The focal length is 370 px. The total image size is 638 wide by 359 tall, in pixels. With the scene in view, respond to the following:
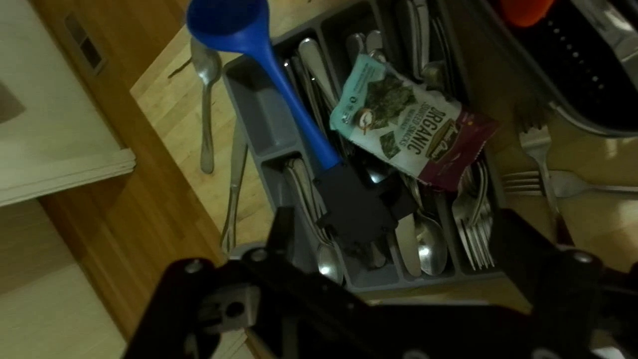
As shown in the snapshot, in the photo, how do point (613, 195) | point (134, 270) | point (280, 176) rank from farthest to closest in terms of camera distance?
point (134, 270), point (280, 176), point (613, 195)

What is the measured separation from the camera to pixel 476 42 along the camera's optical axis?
360 millimetres

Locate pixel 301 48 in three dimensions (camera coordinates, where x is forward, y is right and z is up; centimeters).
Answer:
(39.7, -2.1, 14.3)

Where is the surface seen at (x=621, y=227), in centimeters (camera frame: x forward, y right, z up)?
(35.0, 28.7, -4.4)

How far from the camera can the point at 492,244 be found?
0.16 metres

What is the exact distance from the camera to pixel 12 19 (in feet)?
6.01

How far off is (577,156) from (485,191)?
92mm

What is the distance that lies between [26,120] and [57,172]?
280 mm

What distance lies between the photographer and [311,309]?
8.5 centimetres

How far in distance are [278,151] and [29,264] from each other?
238.8cm

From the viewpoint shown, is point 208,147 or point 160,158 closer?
point 208,147

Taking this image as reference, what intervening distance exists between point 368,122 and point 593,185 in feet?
0.73

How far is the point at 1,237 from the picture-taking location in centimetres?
206.3

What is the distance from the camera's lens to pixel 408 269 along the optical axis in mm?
408

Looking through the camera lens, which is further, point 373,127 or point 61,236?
point 61,236

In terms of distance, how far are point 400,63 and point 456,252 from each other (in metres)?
0.20

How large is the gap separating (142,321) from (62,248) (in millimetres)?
2713

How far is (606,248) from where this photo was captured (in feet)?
1.18

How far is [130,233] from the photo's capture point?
205.8cm

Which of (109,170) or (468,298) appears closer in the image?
(468,298)

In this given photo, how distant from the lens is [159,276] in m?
2.04

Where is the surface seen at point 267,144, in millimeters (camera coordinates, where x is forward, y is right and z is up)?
(466, -69, 46)

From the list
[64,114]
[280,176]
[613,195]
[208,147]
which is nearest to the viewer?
[613,195]
